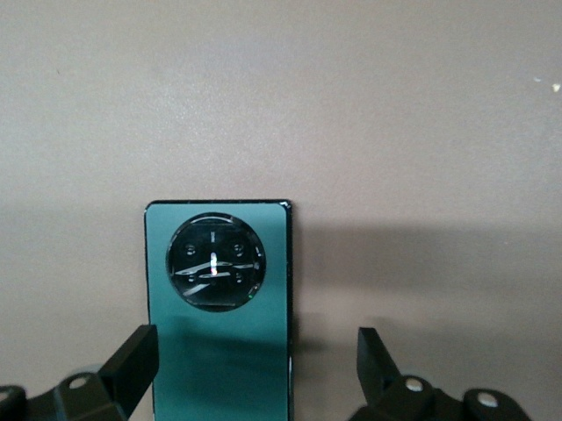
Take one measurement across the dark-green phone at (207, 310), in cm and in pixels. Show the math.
Physical span ~ 7.0 cm
Opposite edges: (150, 311), (291, 310)
Apparent span = sqrt((291 - 150)**2 + (311 - 310)**2) = 141 px
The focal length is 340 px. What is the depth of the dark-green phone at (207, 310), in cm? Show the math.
Distance from the camera = focal length * physical span / apparent span = 340 * 7.0 / 141 = 16.9 cm
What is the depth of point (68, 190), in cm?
17.6
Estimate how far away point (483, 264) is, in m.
0.164
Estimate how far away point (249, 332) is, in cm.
16.4
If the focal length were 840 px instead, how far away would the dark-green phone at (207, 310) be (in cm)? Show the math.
Distance from the camera = focal length * physical span / apparent span = 840 * 7.0 / 141 = 41.7 cm
